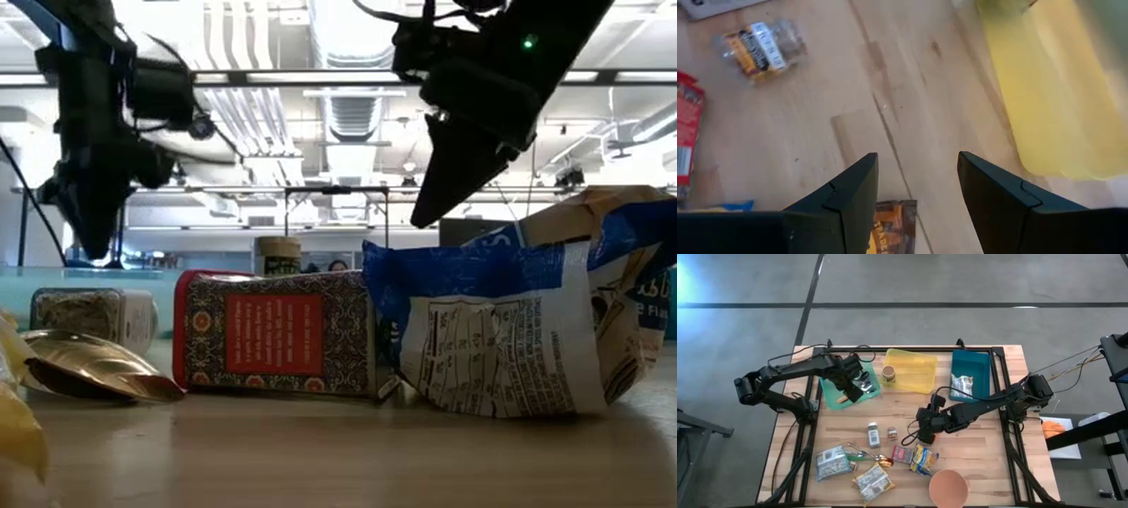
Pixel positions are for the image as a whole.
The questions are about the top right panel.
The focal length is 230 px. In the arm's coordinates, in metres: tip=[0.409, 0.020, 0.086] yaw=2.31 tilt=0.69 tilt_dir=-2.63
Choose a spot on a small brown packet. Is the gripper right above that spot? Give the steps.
Small brown packet: at (890, 227)
Spot straight below the gripper: (892, 180)
Gap right in the picture ≈ -0.003 m
Gap up in the picture ≈ -0.037 m
Picture right, in the arm's axes = (cos(yaw), sin(yaw)) = (cos(2.31), sin(2.31)) = (-0.674, 0.739)
Picture up, in the arm's axes = (-sin(yaw), cos(yaw)) = (-0.739, -0.674)
Move = gap right × picture right + gap up × picture up = -0.003 × (-0.674, 0.739) + (-0.037) × (-0.739, -0.674) = (0.029, 0.023) m
Goal = tip + move = (0.409, 0.020) + (0.029, 0.023) = (0.438, 0.043) m
Distance to move = √(0.029² + 0.023²) = 0.037 m
Lined up (within 0.02 m)? 0.037 ≥ 0.02, so no
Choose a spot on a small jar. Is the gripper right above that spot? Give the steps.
Small jar: at (762, 44)
Spot straight below the gripper: (892, 180)
Gap right in the picture ≈ -0.103 m
Gap up in the picture ≈ 0.090 m
Picture right, in the arm's axes = (cos(yaw), sin(yaw)) = (cos(2.31), sin(2.31)) = (-0.674, 0.739)
Picture up, in the arm's axes = (-sin(yaw), cos(yaw)) = (-0.739, -0.674)
Move = gap right × picture right + gap up × picture up = -0.103 × (-0.674, 0.739) + 0.090 × (-0.739, -0.674) = (0.003, -0.137) m
Goal = tip + move = (0.409, 0.020) + (0.003, -0.137) = (0.412, -0.117) m
Distance to move = √(0.003² + (-0.137)²) = 0.137 m
Lined up (within 0.02 m)? 0.137 ≥ 0.02, so no
